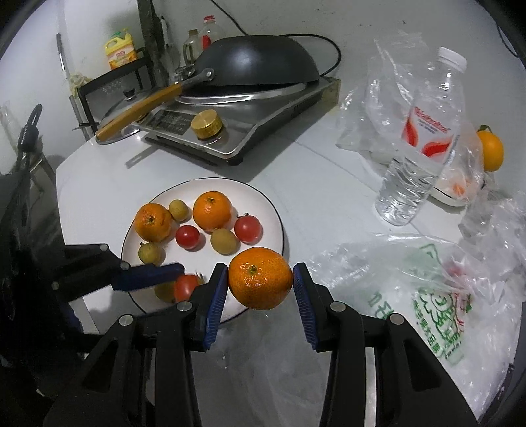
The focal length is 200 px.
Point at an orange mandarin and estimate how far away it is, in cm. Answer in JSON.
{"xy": [260, 279], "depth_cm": 10.6}
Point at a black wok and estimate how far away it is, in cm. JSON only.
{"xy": [256, 62], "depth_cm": 29.5}
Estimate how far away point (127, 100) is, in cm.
46.6
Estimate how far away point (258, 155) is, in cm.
32.6
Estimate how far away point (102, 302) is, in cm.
17.2
